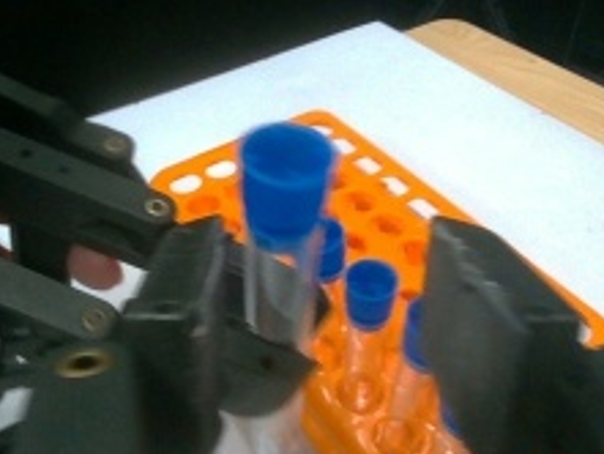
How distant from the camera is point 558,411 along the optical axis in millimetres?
73

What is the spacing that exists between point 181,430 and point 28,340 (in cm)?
5.4

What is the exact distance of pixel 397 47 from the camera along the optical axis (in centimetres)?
53.5

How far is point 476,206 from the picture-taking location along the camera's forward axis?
1.242 ft

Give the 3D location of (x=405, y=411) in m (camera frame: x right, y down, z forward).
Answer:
(0.034, 0.061, 0.198)

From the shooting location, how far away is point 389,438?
210mm

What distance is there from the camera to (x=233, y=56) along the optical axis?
1.228 metres

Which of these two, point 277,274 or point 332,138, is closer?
point 277,274

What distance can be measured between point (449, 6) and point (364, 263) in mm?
1499

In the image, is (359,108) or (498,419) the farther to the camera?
(359,108)

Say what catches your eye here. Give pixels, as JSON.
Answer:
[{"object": "blue cap", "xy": [285, 181]}]

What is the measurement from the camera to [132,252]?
0.148 m

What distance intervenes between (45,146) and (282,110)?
330 millimetres

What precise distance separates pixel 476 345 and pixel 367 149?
0.270 meters

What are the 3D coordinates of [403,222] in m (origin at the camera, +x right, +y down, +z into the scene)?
(0.049, -0.002, 0.298)

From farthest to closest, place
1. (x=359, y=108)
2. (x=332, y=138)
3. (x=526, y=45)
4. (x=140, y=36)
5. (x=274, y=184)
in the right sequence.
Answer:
1. (x=526, y=45)
2. (x=140, y=36)
3. (x=359, y=108)
4. (x=332, y=138)
5. (x=274, y=184)

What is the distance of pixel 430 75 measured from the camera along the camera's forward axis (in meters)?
0.499

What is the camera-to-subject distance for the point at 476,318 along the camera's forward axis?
0.081 m
